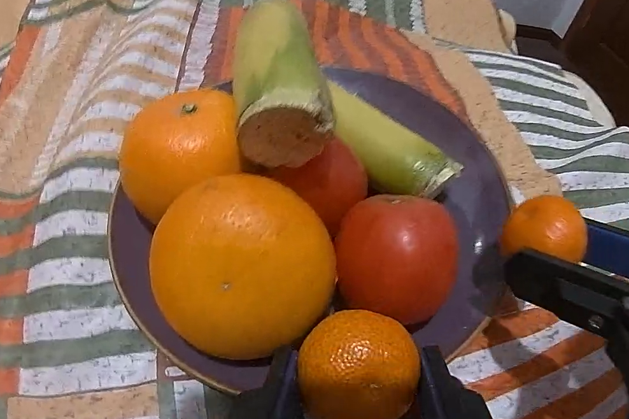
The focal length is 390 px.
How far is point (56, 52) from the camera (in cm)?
19.9
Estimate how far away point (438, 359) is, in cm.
10.9
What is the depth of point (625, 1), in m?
1.255
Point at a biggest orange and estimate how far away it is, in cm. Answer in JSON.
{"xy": [242, 265], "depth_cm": 11.1}
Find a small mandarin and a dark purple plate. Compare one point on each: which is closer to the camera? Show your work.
Small mandarin: pixel (358, 370), depth: about 10.2 cm
Dark purple plate: pixel (478, 167), depth: about 19.6 cm
Depths: 10.2 < 19.6
Closer to the camera: small mandarin
